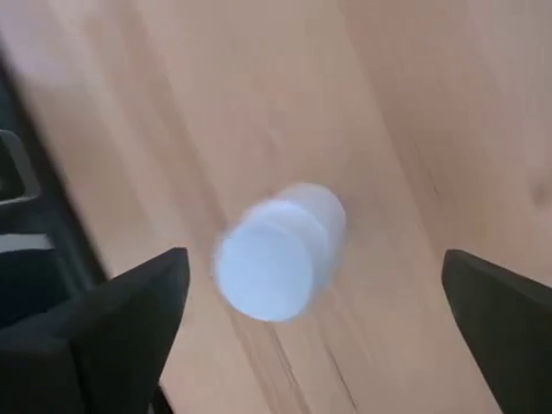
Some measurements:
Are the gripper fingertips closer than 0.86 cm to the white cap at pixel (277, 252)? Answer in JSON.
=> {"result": false}
